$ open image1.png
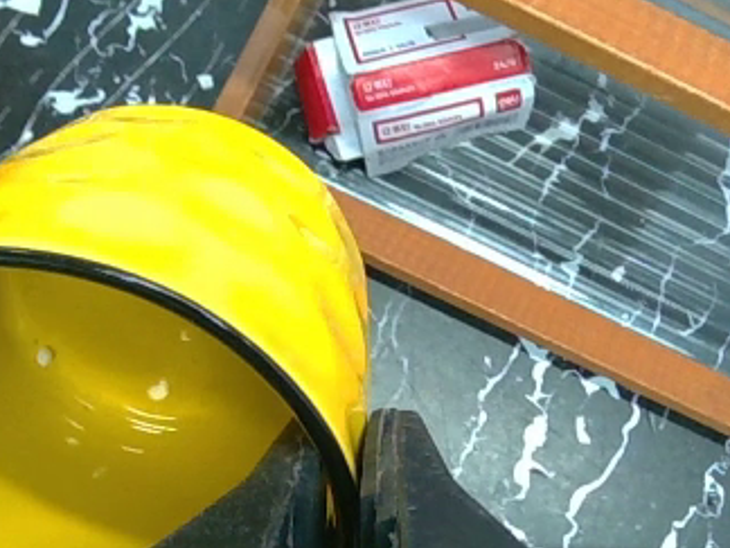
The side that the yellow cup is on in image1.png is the left.
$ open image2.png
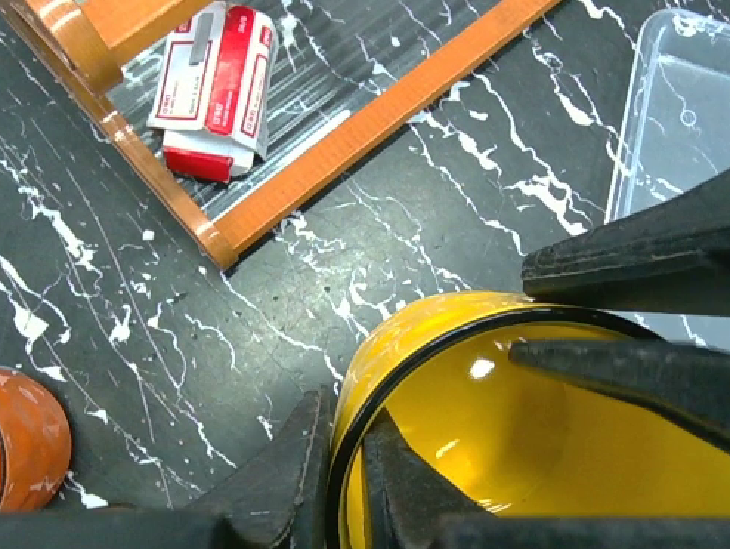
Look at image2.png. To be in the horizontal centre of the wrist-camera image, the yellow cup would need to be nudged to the left.
